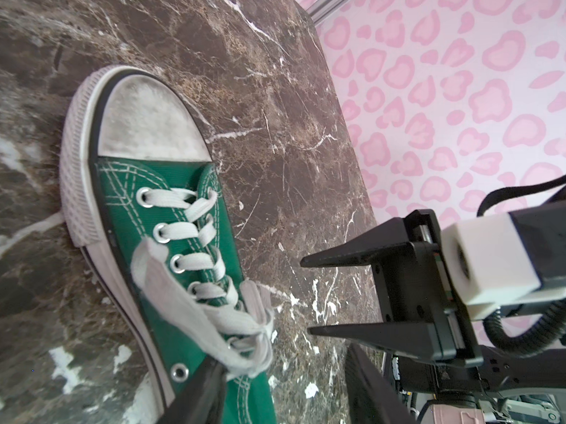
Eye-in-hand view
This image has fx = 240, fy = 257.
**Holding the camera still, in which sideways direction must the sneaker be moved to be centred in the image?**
right

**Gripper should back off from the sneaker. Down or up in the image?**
down

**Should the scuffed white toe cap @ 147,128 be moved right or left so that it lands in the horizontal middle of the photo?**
right

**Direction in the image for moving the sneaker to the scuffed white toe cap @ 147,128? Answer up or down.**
up

